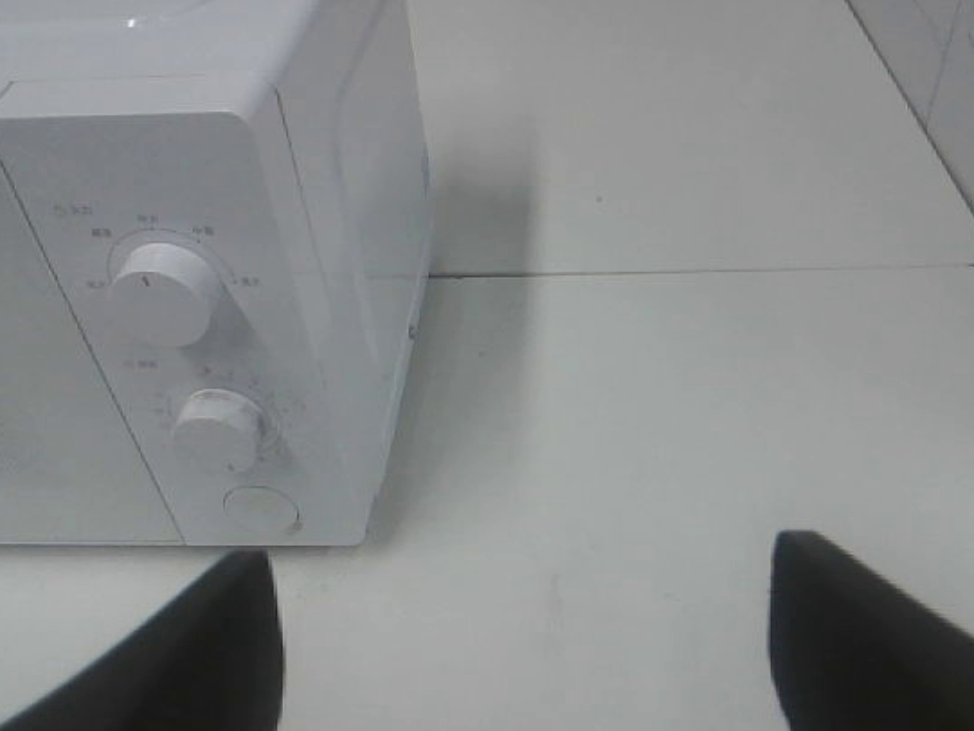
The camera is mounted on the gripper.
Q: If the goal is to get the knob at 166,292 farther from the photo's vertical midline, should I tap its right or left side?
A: right
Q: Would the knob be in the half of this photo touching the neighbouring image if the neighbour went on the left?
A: yes
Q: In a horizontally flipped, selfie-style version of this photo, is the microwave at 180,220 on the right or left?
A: right
